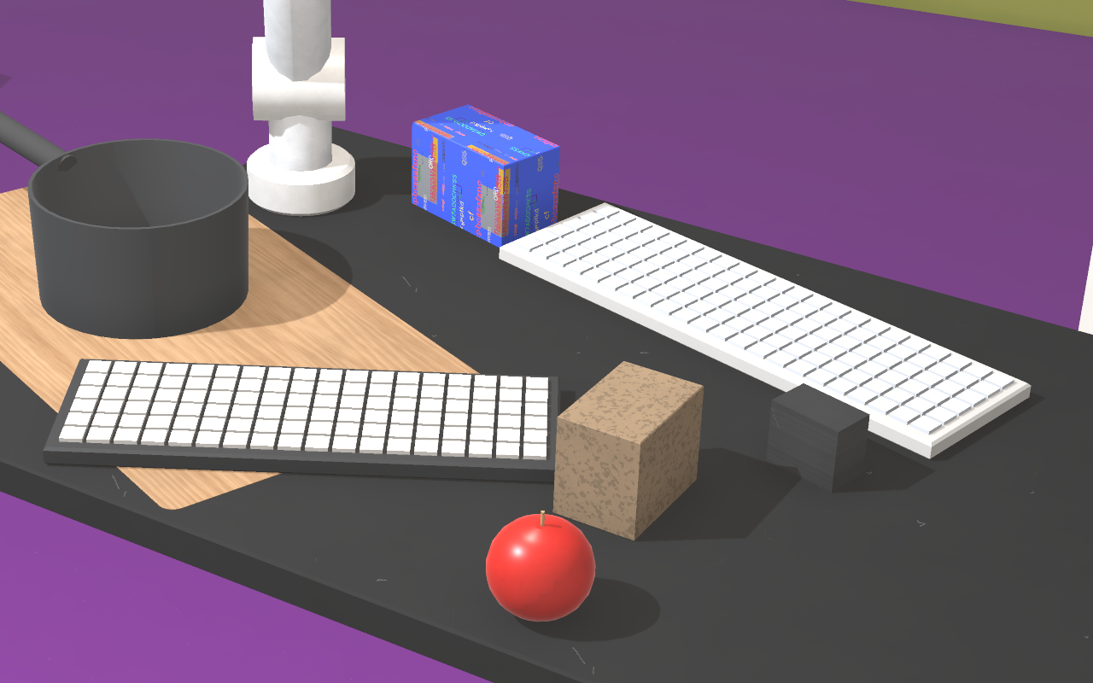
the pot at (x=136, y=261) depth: 1.7 m
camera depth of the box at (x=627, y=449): 1.5 m
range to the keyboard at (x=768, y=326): 1.7 m
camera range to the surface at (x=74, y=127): 4.1 m
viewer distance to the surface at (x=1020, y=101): 4.4 m
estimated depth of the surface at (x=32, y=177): 1.7 m
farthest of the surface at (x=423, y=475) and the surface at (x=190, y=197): The surface at (x=190, y=197)
